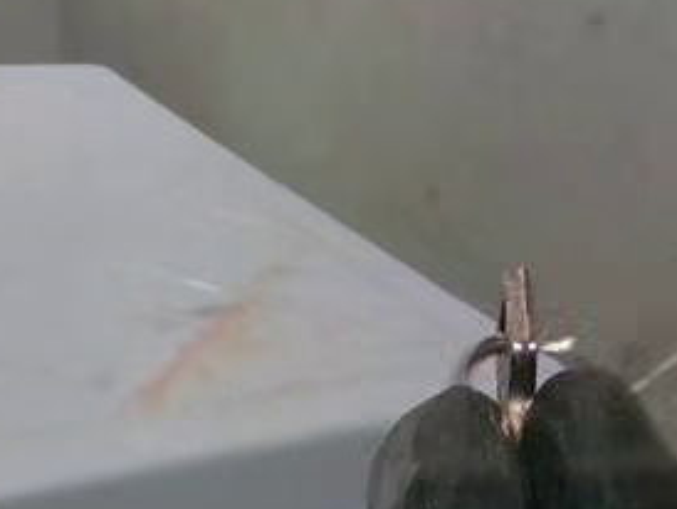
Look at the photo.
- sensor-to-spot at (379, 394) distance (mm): 419
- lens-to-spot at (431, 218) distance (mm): 908
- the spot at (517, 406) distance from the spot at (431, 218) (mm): 817
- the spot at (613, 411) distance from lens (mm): 82
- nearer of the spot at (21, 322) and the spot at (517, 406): spot at (517, 406)
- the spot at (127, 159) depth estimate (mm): 810
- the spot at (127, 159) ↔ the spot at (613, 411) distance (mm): 756
